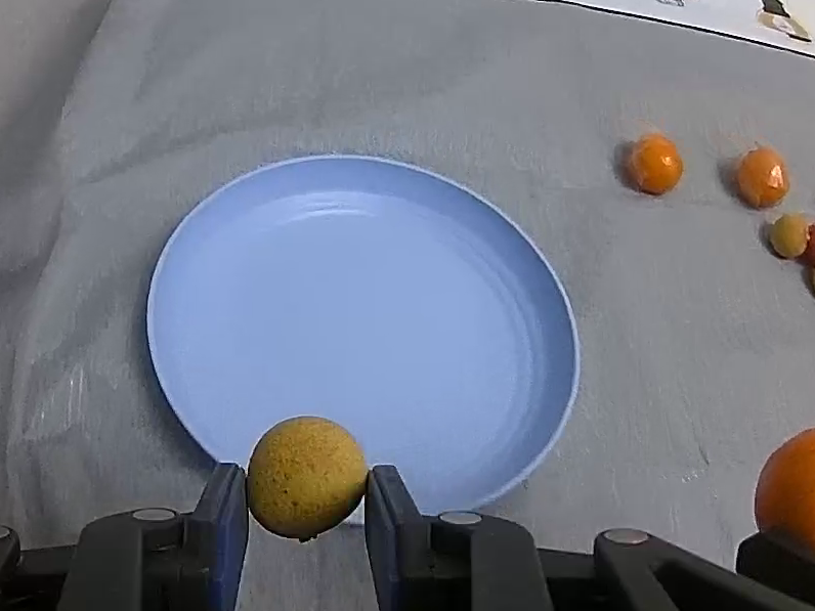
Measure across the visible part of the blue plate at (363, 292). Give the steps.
Physical span ≈ 20.3 cm
Edge pixels: (151, 274), (578, 375)
Apparent span = sqrt((578 - 151)^2 + (375 - 274)^2) = 439 px
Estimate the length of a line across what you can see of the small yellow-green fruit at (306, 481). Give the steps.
Physical span ≈ 2.3 cm
Edge pixels: (262, 436), (344, 519)
Apparent span = sqrt((344 - 262)^2 + (519 - 436)^2) = 117 px
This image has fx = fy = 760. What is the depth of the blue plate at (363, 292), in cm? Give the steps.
Distance from the camera = focal length * physical span / apparent span = 760 * 20.3 / 439 = 35.1 cm
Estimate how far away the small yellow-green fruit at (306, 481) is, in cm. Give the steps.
Distance from the camera = focal length * physical span / apparent span = 760 * 2.3 / 117 = 14.9 cm
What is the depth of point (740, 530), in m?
0.320
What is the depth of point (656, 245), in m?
0.425
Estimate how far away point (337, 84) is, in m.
0.475
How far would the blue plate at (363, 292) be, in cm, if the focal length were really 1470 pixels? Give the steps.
Distance from the camera = focal length * physical span / apparent span = 1470 * 20.3 / 439 = 68.0 cm
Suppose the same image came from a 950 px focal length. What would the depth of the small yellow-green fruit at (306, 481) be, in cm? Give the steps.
Distance from the camera = focal length * physical span / apparent span = 950 * 2.3 / 117 = 18.7 cm
